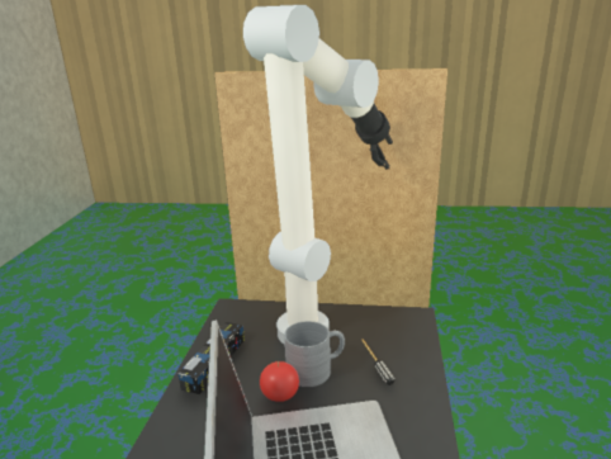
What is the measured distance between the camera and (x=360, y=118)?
1.04 meters

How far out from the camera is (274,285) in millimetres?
1451

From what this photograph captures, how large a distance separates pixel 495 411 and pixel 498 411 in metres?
0.02

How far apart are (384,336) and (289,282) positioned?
252 millimetres

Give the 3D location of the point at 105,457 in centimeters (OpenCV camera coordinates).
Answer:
(-79.6, 90.7, 196.5)

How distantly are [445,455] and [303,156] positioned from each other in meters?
0.56

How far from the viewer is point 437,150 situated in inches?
48.36

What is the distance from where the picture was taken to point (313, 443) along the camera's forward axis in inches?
31.59

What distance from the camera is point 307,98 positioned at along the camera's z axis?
122.6cm

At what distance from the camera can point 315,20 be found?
83.5 cm

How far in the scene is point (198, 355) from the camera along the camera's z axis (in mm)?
984

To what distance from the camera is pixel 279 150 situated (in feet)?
2.98

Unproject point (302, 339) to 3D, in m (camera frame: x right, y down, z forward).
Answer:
(-0.006, 0.223, 1.003)

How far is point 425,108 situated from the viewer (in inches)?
47.01

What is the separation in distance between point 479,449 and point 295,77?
1706 millimetres

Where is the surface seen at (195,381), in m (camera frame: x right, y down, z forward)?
(-0.206, 0.284, 0.926)
